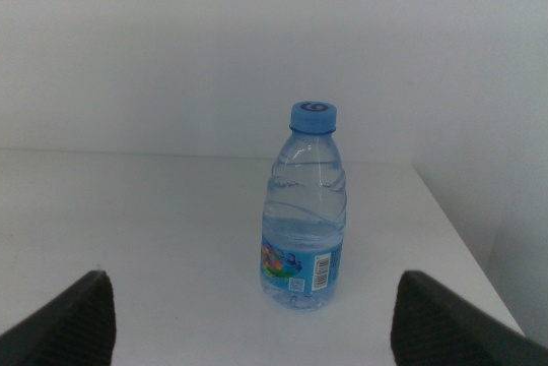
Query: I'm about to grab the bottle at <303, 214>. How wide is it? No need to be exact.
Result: Around 62 mm, I'd say.
